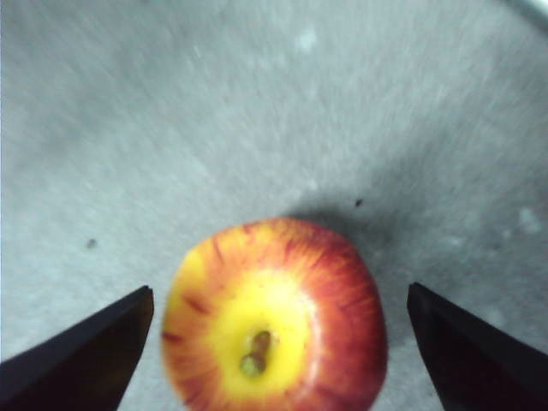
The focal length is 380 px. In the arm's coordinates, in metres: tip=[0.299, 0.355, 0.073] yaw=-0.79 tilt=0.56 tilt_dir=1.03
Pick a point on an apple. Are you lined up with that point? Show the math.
Apple: pixel (275, 321)
Spot straight below the gripper: (283, 297)
Error right in the picture ≈ 0.001 m
Error up in the picture ≈ -0.005 m
Picture right, in the arm's axes = (cos(yaw), sin(yaw)) = (cos(-0.79), sin(-0.79)) = (0.704, -0.710)
Picture up, in the arm's axes = (-sin(yaw), cos(yaw)) = (0.710, 0.704)
Move = error right · picture right + error up · picture up = 0.001 · (0.704, -0.710) + (-0.005) · (0.710, 0.704) = (-0.003, -0.004) m
Target = tip + move = (0.299, 0.355) + (-0.003, -0.004) = (0.296, 0.351) m
Length of the move = √((-0.003)² + (-0.004)²) = 0.005 m
Lined up (within 0.02 m)? 0.005 < 0.02, so yes
